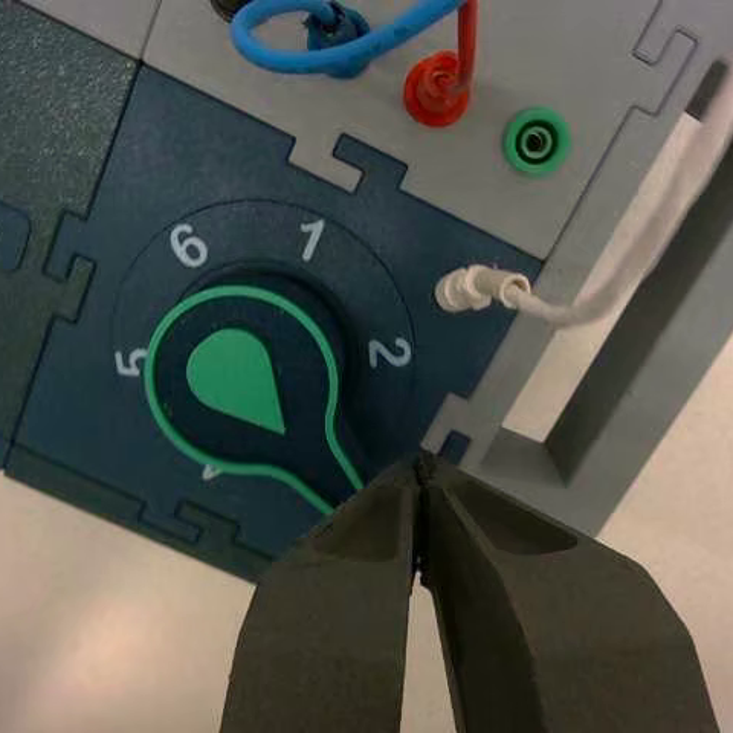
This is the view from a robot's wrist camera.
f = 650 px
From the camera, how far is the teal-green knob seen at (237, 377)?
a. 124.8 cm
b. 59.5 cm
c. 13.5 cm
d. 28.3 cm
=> c
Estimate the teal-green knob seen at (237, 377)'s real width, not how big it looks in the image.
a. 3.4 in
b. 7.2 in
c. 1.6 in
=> c
